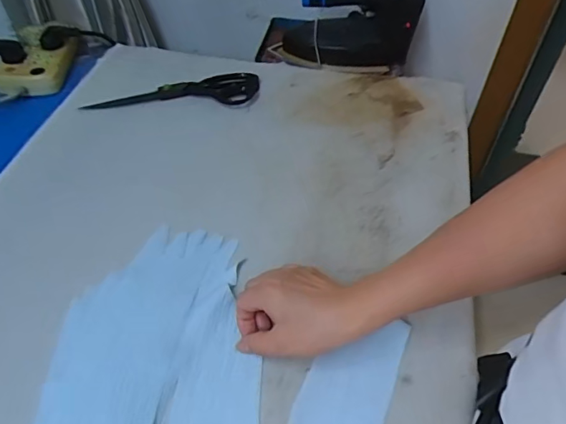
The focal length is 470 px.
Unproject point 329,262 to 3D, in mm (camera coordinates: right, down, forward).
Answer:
(53, 57, 540)

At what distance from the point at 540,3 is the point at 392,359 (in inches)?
29.39

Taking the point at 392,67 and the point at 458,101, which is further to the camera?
the point at 392,67

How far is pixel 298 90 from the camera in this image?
75.8 cm

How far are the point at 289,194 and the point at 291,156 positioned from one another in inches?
2.60

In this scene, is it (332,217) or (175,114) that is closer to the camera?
(332,217)

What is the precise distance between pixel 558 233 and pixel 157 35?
1.27 m

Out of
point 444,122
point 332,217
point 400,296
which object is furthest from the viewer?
point 444,122

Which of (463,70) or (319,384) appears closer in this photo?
(319,384)

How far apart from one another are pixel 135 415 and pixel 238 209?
26.6 cm

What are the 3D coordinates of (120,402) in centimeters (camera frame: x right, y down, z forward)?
(-15.0, 17.6, 43.9)

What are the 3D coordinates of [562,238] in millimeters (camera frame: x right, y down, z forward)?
(207, 20, 352)

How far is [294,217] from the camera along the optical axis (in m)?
0.60

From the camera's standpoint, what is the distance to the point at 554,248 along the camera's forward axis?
0.36 m

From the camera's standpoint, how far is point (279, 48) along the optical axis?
881 mm

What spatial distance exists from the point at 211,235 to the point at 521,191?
0.34m

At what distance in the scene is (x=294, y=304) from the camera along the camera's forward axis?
42.5cm

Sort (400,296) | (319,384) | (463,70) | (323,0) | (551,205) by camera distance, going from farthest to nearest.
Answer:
1. (463,70)
2. (323,0)
3. (319,384)
4. (400,296)
5. (551,205)

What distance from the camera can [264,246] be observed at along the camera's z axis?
1.873 feet

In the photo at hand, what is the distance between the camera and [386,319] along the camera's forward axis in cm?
41.0

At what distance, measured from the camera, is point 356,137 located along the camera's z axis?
2.266 feet

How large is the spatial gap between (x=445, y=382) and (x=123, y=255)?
0.49 meters

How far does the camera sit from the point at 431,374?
1.504 feet
